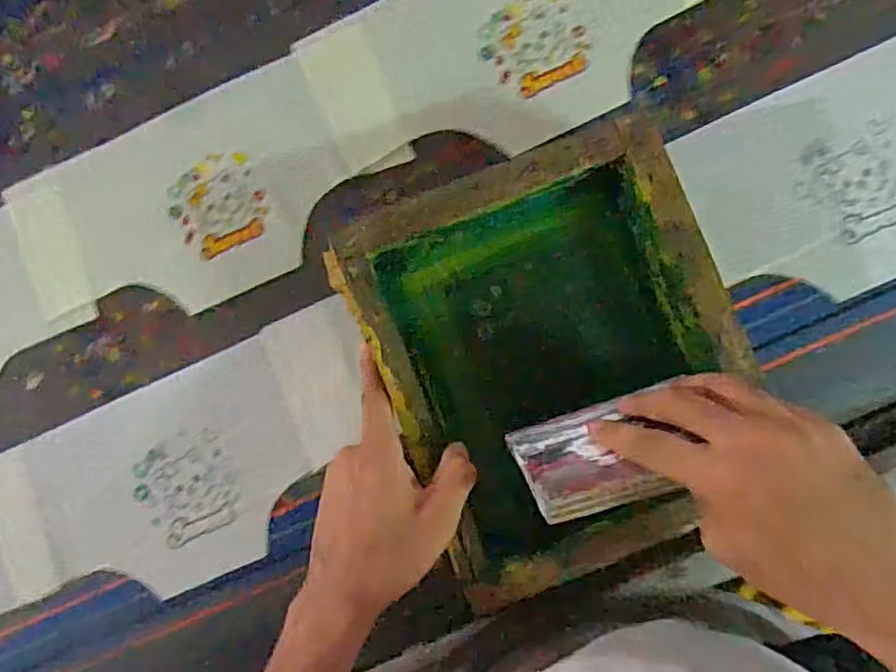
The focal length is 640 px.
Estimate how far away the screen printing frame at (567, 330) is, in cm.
41.4
